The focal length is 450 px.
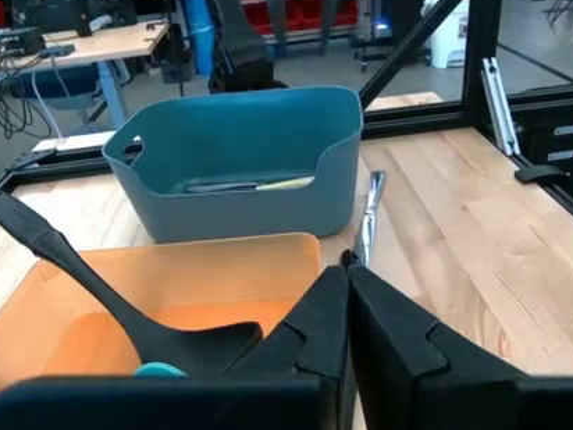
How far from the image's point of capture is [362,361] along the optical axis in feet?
0.285

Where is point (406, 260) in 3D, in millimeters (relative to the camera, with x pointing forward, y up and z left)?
(451, -46, -122)

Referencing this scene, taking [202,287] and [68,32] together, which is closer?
[202,287]

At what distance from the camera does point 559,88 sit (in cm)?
74.2

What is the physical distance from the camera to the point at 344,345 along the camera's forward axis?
0.226ft

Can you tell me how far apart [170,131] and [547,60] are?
3.597 metres

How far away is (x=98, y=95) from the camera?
7.498ft

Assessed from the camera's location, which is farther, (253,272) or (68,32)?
(68,32)

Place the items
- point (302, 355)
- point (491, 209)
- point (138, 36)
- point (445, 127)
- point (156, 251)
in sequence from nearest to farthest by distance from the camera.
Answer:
point (302, 355) → point (156, 251) → point (491, 209) → point (445, 127) → point (138, 36)

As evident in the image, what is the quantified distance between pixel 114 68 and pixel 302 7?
214.6 cm

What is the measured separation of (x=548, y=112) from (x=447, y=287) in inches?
17.74

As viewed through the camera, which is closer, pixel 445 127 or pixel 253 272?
pixel 253 272

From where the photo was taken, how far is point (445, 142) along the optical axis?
0.666 metres

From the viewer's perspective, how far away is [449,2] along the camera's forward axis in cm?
60.9

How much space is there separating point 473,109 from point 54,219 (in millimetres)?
623

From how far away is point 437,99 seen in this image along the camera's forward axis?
79.2 cm

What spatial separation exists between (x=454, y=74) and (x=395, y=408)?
3.687 metres

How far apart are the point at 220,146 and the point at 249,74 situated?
0.363 feet

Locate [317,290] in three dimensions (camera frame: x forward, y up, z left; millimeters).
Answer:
(90, -15, -6)

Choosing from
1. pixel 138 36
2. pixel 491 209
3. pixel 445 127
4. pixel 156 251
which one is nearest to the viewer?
pixel 156 251

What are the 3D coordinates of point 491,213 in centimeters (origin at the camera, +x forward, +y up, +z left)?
(50.1, 0.1, -23.4)

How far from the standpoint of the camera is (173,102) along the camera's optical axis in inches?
22.93

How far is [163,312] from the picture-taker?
42.6 centimetres
